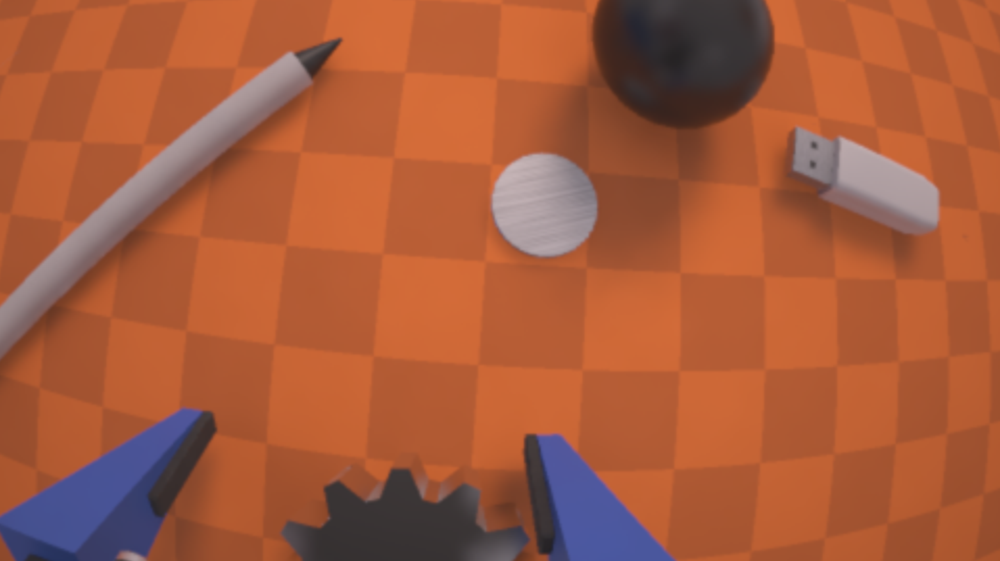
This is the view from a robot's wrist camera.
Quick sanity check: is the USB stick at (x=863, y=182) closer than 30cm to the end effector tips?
yep
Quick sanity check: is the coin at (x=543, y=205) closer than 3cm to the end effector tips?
nope
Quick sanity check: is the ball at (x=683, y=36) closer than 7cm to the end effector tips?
nope
